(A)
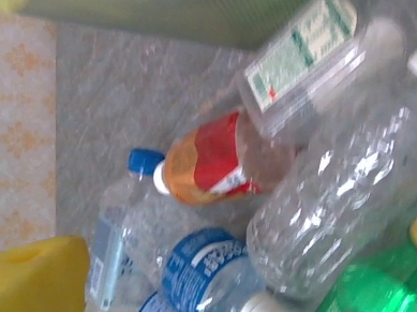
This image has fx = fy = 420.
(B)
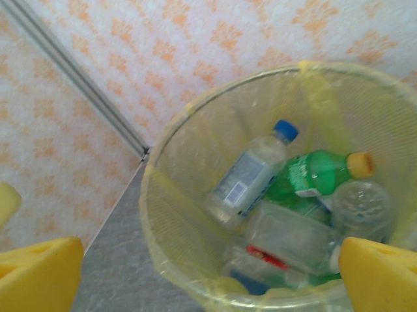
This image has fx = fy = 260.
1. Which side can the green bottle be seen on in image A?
right
